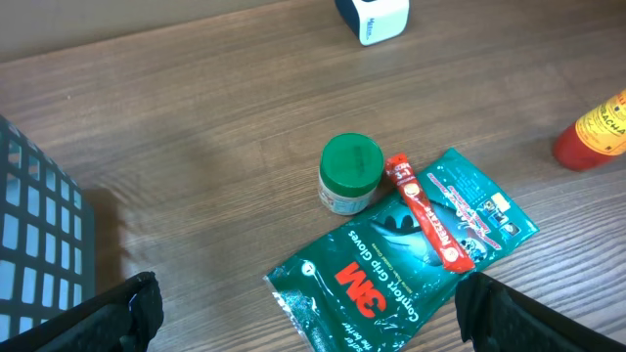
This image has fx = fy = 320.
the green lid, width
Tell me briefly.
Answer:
Probably around 2.5in.
